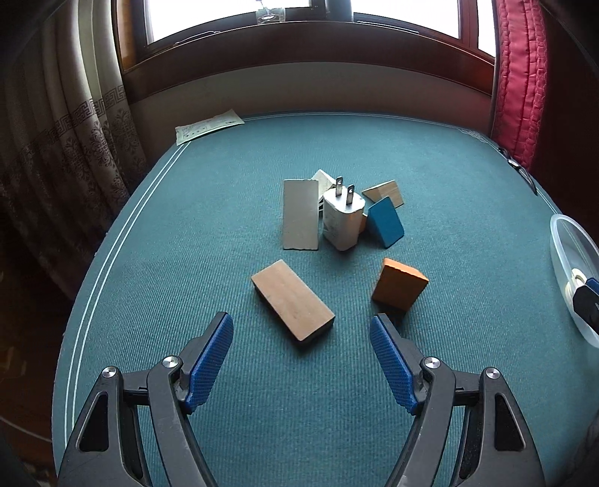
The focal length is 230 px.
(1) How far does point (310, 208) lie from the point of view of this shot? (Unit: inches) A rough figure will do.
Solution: I'd say 7in.
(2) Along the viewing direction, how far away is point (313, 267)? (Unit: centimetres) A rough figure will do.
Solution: That's 18cm.
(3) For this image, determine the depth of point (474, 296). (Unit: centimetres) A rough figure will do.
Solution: Depth: 15cm.
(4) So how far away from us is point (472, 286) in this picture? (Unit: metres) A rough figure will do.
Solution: About 0.16m from the camera.
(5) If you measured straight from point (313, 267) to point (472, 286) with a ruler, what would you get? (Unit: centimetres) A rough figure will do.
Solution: Roughly 14cm in a straight line.
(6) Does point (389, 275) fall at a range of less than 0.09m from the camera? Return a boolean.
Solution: false
